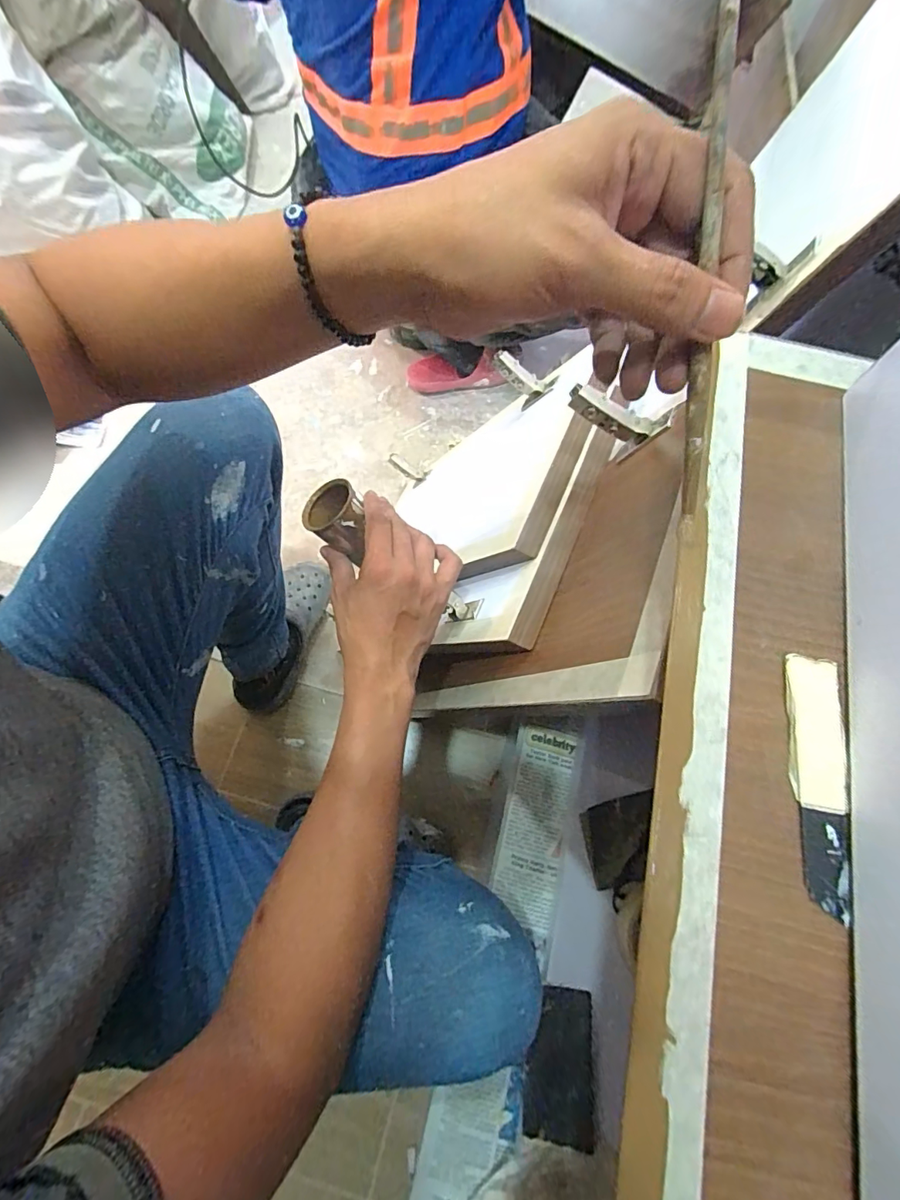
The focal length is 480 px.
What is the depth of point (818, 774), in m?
0.188
